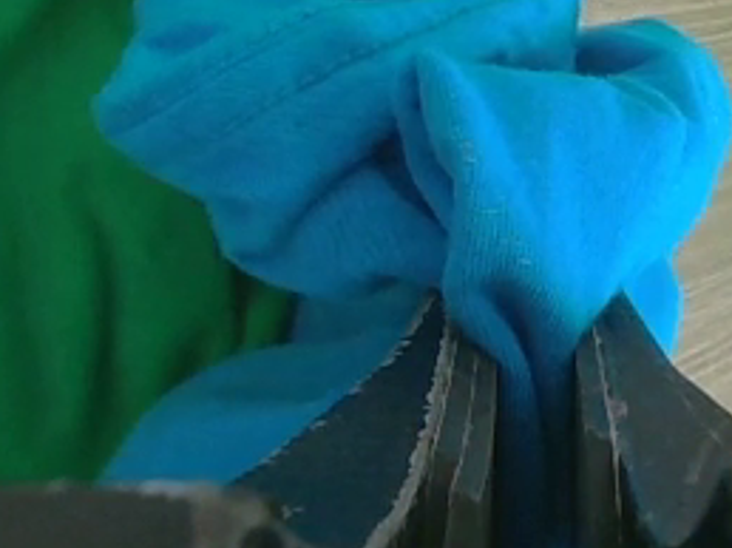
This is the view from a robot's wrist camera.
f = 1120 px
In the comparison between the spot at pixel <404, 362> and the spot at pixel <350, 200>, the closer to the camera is the spot at pixel <404, 362>.
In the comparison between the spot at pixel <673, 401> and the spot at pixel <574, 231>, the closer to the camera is the spot at pixel <673, 401>.
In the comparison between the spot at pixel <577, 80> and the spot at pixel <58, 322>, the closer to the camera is the spot at pixel <577, 80>.
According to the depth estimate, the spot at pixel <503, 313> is 124 mm from the camera.
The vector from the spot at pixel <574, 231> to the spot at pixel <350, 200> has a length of 43 mm.
